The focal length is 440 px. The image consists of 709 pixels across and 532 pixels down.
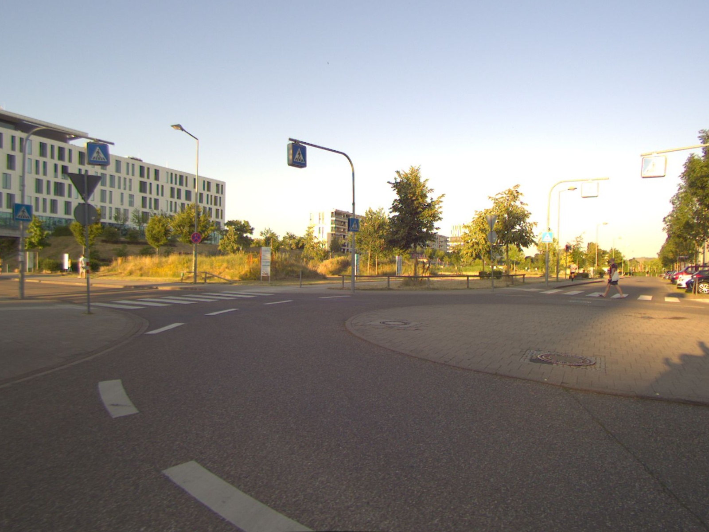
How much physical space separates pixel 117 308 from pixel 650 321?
1503cm

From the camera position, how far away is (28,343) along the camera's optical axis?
302 inches

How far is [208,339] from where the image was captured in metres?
8.38

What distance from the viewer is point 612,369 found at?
6.43 metres

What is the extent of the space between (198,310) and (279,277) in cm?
1821

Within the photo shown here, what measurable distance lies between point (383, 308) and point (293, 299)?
426 cm

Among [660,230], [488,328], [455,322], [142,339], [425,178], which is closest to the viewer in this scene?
[142,339]

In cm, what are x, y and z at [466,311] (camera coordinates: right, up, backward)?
(334, -131, -1316)

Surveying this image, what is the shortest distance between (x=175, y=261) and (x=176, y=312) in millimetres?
27026

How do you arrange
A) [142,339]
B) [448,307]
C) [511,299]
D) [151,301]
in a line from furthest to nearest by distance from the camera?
[511,299] > [151,301] > [448,307] > [142,339]

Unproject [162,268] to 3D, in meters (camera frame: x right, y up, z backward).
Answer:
(-15.73, -0.17, -35.27)

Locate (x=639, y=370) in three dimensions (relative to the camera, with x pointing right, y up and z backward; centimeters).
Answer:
(407, -143, -637)

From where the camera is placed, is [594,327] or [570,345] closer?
[570,345]

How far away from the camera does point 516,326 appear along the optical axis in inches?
400

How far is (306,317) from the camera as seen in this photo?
37.7 feet

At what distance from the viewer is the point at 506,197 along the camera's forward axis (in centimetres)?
3119

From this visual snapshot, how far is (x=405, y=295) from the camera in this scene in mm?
18411

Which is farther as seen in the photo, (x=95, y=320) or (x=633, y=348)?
(x=95, y=320)

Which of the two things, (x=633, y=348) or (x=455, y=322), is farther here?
(x=455, y=322)

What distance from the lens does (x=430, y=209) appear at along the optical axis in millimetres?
25075

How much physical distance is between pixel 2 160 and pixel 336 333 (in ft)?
315

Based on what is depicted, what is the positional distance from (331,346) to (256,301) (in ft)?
28.4

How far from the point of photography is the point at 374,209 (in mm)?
44548
